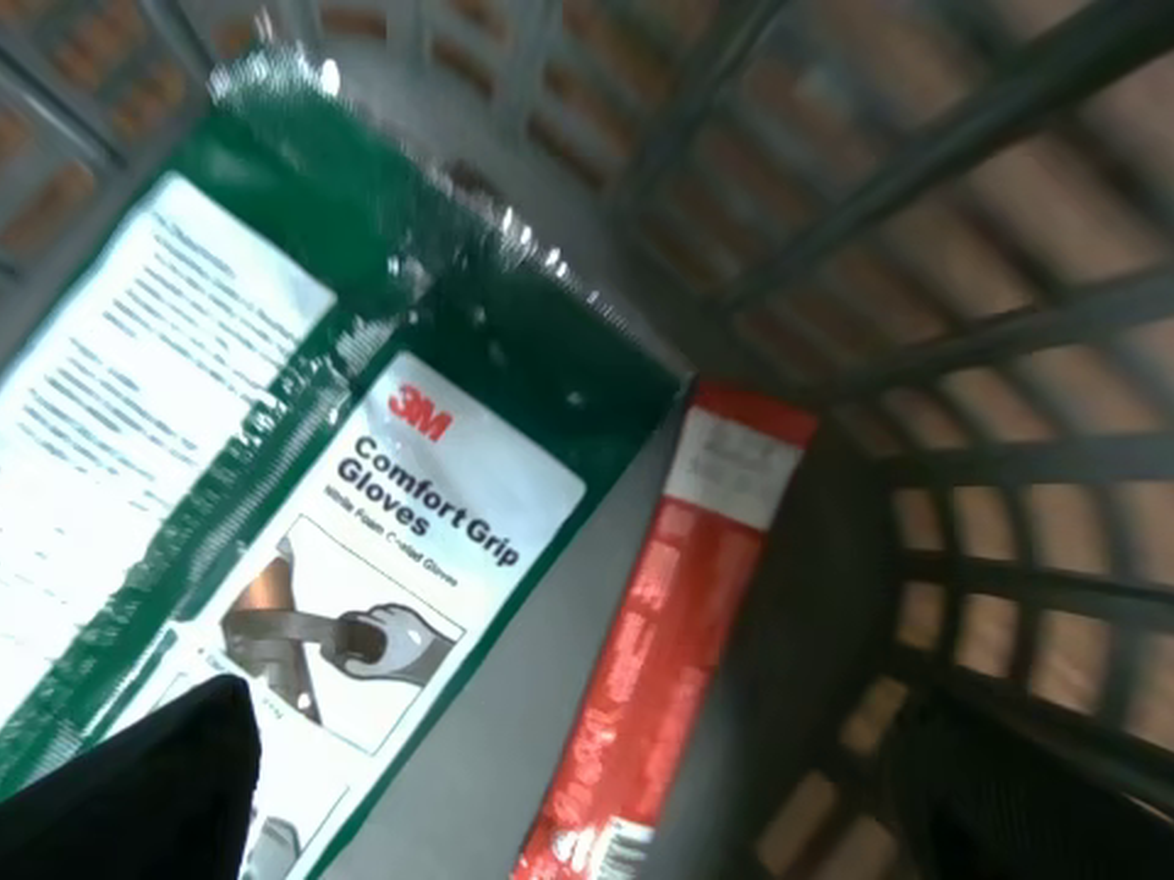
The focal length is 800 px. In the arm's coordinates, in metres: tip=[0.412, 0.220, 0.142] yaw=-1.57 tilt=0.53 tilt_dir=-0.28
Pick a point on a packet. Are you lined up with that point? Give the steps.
Packet: pixel (744, 431)
Spot straight below the gripper: (495, 590)
Error right in the image: about 0.067 m
Error up in the image: about 0.043 m
Image right, in the arm's axes = (cos(yaw), sin(yaw)) = (cos(-1.57), sin(-1.57)) = (0.001, -1.000)
Image up, in the arm's axes = (-sin(yaw), cos(yaw)) = (1.000, 0.001)
Move = error right * image right + error up * image up = 0.067 * (0.001, -1.000) + 0.043 * (1.000, 0.001) = (0.043, -0.067) m
Goal = tip + move = (0.412, 0.220) + (0.043, -0.067) = (0.455, 0.153) m
Length of the move = sqrt(0.043^2 + (-0.067)^2) = 0.080 m
Lined up (within 0.02 m)? 0.080 >= 0.02, so no
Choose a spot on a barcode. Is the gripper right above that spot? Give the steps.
Barcode: pixel (624, 839)
Spot straight below the gripper: (495, 590)
Error right in the image: about 0.035 m
Error up in the image: about -0.065 m
Image right, in the arm's axes = (cos(yaw), sin(yaw)) = (cos(-1.57), sin(-1.57)) = (0.001, -1.000)
Image up, in the arm's axes = (-sin(yaw), cos(yaw)) = (1.000, 0.001)
Move = error right * image right + error up * image up = 0.035 * (0.001, -1.000) + (-0.065) * (1.000, 0.001) = (-0.065, -0.035) m
Goal = tip + move = (0.412, 0.220) + (-0.065, -0.035) = (0.347, 0.185) m
Length of the move = sqrt((-0.065)^2 + (-0.035)^2) = 0.074 m
Lined up (within 0.02 m)? 0.074 >= 0.02, so no
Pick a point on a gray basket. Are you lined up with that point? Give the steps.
Gray basket: pixel (962, 216)
Spot straight below the gripper: (495, 590)
Error right in the image: about 0.069 m
Error up in the image: about 0.073 m
Image right, in the arm's axes = (cos(yaw), sin(yaw)) = (cos(-1.57), sin(-1.57)) = (0.001, -1.000)
Image up, in the arm's axes = (-sin(yaw), cos(yaw)) = (1.000, 0.001)
Move = error right * image right + error up * image up = 0.069 * (0.001, -1.000) + 0.073 * (1.000, 0.001) = (0.073, -0.069) m
Goal = tip + move = (0.412, 0.220) + (0.073, -0.069) = (0.485, 0.151) m
Length of the move = sqrt(0.073^2 + (-0.069)^2) = 0.100 m
Lined up (within 0.02 m)? 0.100 >= 0.02, so no
